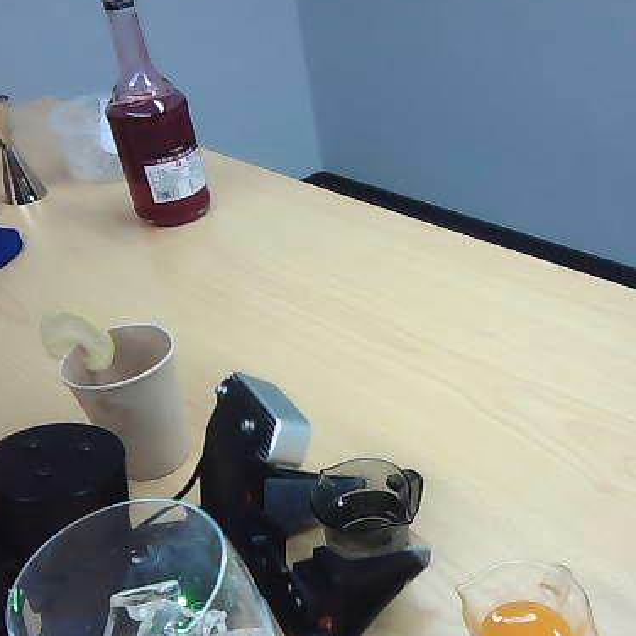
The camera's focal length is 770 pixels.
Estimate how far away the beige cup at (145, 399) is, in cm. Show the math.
Real size ~ 8.9 cm
Edges: (115, 354), (185, 458)
Apparent size = sqrt((185 - 115)**2 + (458 - 354)**2) = 125 px
Distance = focal length * real size / apparent size = 770 * 8.9 / 125 = 54.8 cm
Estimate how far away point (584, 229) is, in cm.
214.3
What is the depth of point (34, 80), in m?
2.053
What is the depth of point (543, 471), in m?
0.523
